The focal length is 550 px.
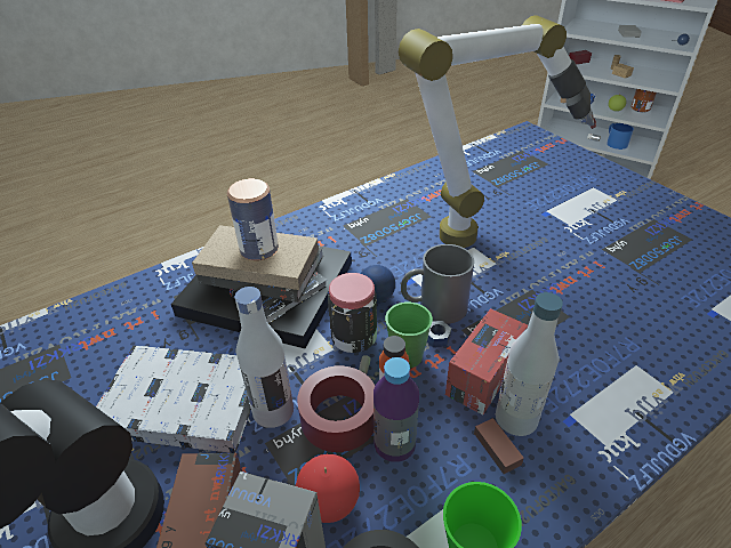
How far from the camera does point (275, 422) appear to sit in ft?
2.530

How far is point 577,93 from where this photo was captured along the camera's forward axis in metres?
1.025

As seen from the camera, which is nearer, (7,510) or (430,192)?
(7,510)

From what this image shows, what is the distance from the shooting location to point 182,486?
635mm

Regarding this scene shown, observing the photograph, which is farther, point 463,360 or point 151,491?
point 463,360

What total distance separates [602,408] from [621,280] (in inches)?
11.84

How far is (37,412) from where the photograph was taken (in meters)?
0.539

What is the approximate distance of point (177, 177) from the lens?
101.75 inches

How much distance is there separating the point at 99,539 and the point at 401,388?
0.388 metres

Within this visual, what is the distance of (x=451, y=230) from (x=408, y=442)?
1.568ft

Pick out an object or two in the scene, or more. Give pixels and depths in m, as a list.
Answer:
- bottle (262, 362): 0.685 m
- ball (380, 281): 0.918 m
- can (252, 218): 0.849 m

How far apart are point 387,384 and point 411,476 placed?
5.99 inches

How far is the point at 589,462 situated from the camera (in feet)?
2.382

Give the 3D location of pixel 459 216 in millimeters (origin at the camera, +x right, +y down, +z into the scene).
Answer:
(179, -109, 1038)

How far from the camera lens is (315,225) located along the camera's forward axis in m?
1.141

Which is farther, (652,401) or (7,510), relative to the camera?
(652,401)

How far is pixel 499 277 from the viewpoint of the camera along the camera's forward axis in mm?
1006

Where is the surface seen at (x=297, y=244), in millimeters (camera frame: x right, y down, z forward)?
(-117, -50, 940)
